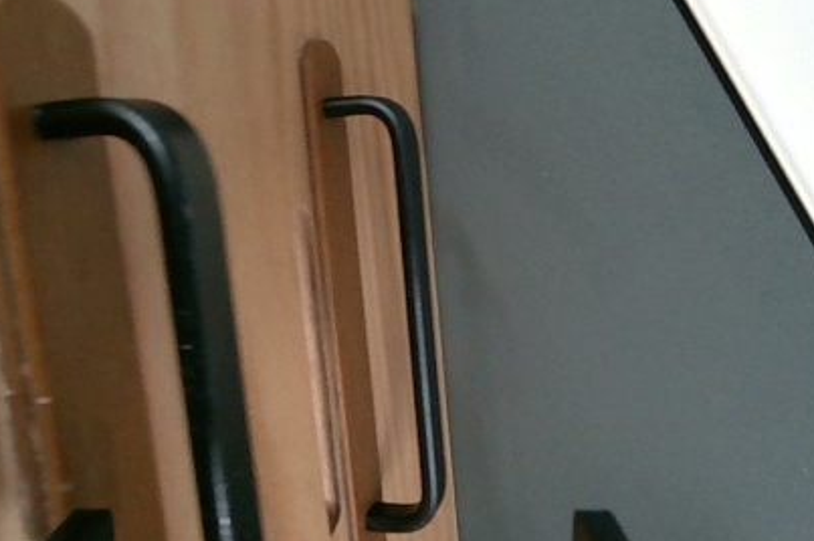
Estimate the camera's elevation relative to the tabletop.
39.8 cm
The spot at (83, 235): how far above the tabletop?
27.6 cm
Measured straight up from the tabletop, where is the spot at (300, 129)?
15.2 cm
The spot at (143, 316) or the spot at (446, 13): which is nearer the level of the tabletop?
the spot at (446, 13)
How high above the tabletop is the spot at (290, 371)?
18.4 cm
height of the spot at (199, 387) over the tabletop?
28.4 cm
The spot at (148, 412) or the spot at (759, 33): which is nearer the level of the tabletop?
the spot at (759, 33)
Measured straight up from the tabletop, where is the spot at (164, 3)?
23.0 cm
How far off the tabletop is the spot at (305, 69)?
14.4 cm
